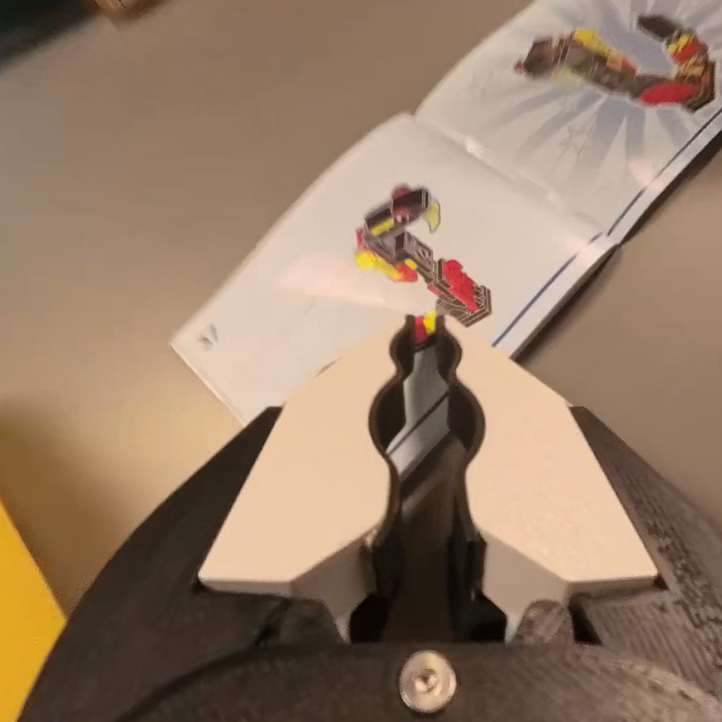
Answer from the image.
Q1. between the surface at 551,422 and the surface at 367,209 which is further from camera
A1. the surface at 367,209

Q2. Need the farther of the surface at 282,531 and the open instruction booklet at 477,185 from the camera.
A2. the open instruction booklet at 477,185

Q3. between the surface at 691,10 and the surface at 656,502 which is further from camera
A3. the surface at 691,10

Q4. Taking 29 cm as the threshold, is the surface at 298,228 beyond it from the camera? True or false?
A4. false

